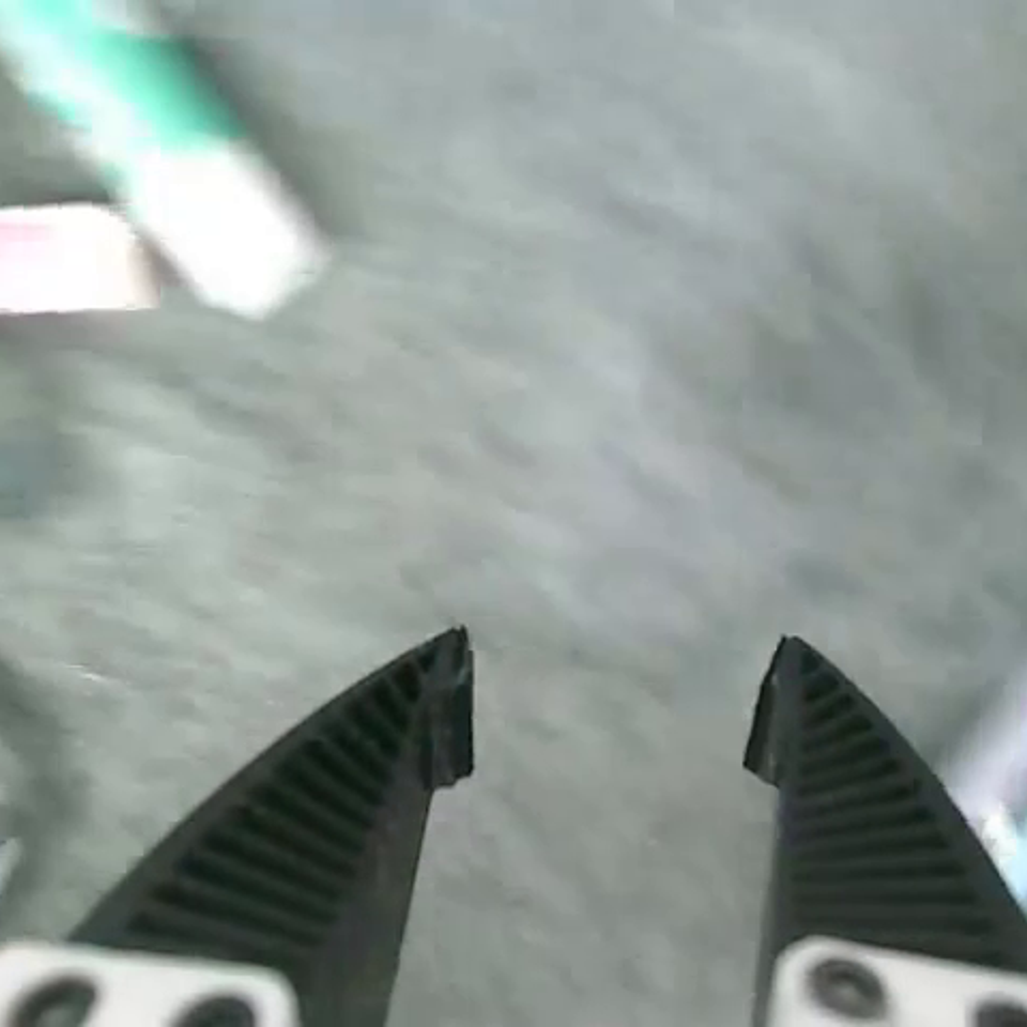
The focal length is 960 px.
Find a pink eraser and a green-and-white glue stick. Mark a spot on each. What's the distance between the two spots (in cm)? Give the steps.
Pink eraser: at (69, 257), depth ≈ 17.0 cm
Green-and-white glue stick: at (97, 63), depth ≈ 16.0 cm
Offset across the image ≈ 3.1 cm
Depth offset = 17.0 - 16.0 = 1.0 cm
Distance = √(offset across the image² + depth offset²) = √(3.1² + 1.0²) = 3.3 cm
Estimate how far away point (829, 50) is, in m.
0.17
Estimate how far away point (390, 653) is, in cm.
20.6
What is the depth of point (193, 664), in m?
0.21
